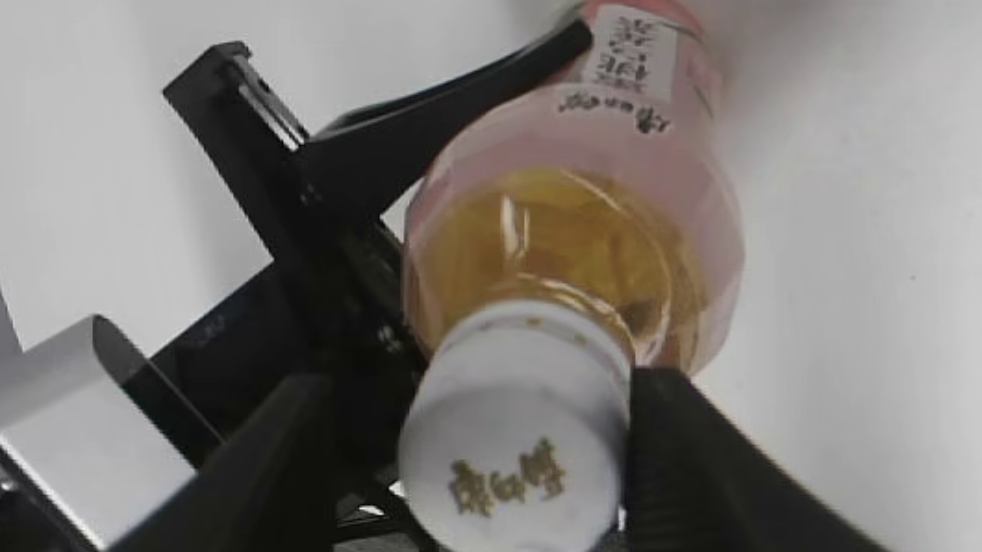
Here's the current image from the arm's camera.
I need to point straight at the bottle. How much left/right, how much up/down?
Right: 16 millimetres; up: 14 millimetres.
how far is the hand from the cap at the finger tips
11 millimetres.
